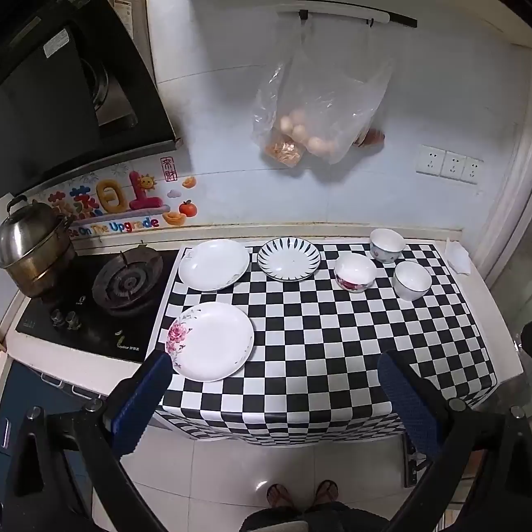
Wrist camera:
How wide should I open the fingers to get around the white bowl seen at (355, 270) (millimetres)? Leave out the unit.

109

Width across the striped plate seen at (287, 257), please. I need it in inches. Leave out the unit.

7.0

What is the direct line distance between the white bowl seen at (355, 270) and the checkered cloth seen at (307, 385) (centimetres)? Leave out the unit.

32.8

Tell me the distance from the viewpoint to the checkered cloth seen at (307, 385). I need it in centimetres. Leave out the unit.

46.4

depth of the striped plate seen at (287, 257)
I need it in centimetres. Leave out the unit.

71.9

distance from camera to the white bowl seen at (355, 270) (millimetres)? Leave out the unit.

642

